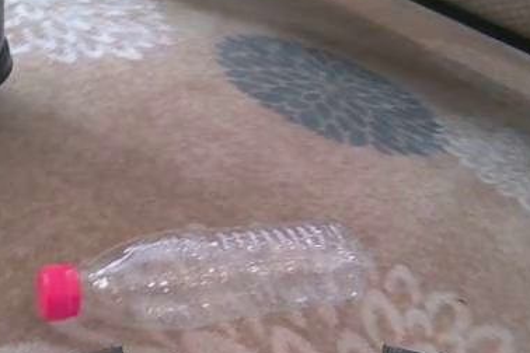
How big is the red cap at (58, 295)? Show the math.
True span ≈ 3.2 cm
Edge pixels: (58, 264), (58, 320)
Span in the image = 320 - 264 = 56 px
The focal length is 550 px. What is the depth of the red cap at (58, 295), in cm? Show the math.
Depth = focal length × true span / span in the image = 550 × 3.2 / 56 = 31.4 cm
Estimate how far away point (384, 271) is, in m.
0.489
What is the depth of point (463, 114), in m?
0.945
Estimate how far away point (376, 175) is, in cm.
64.0
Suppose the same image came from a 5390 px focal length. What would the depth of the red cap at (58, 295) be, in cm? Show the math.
Depth = focal length × true span / span in the image = 5390 × 3.2 / 56 = 308.0 cm
